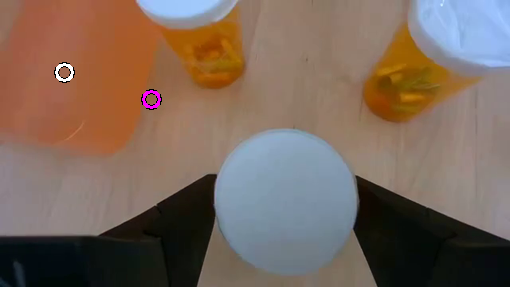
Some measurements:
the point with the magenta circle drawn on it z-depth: 16.5 centimeters
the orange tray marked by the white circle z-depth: 17.1 centimeters
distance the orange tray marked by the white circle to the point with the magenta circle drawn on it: 6.4 centimeters
